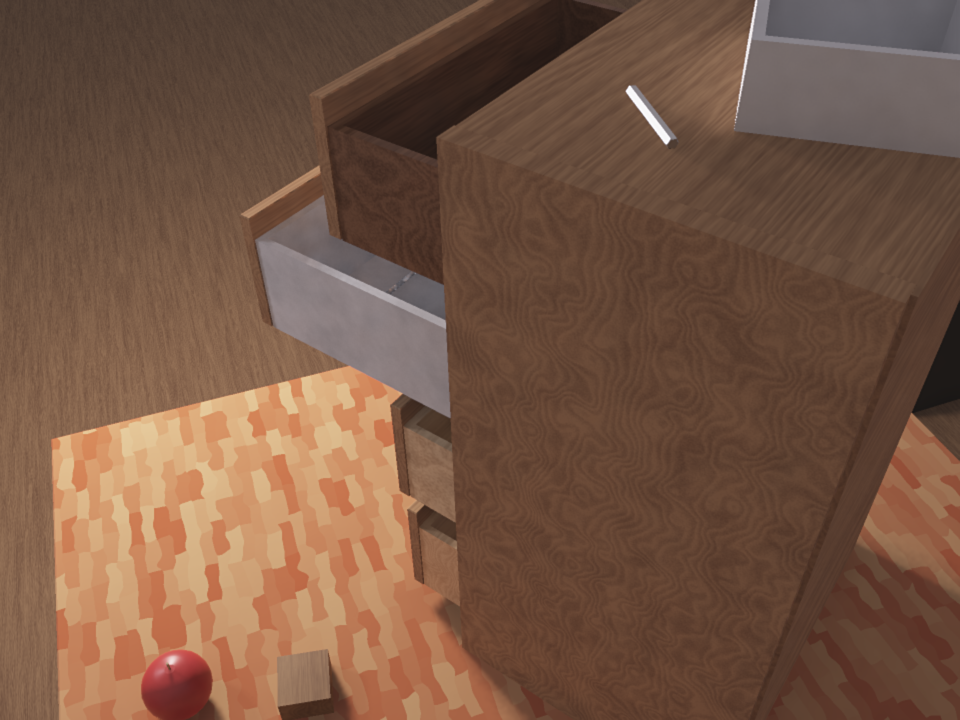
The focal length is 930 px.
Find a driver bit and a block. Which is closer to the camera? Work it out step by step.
Driver bit: at (652, 117), depth ≈ 57.5 cm
Block: at (304, 685), depth ≈ 90.9 cm
Comparison: 57.5 < 90.9
Closer: driver bit
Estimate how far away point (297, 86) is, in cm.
377.0
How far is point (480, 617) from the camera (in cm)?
90.6
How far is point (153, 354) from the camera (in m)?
2.575
